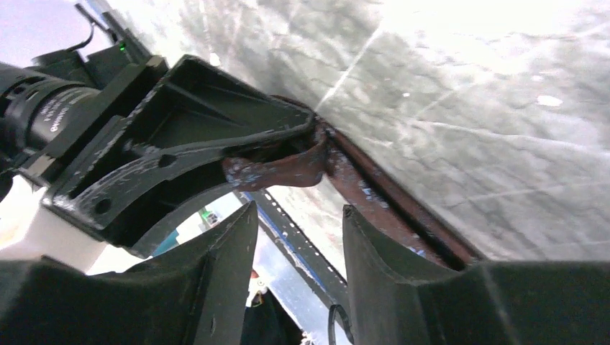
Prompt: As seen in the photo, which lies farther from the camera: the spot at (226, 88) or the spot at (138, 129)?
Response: spot at (226, 88)

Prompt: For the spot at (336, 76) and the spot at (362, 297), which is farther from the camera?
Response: spot at (336, 76)

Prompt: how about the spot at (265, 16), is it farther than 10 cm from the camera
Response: yes

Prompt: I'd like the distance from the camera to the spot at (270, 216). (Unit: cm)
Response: 38.7

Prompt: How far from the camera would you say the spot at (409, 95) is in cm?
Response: 12.2

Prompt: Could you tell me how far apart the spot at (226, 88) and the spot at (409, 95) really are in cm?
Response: 10.7

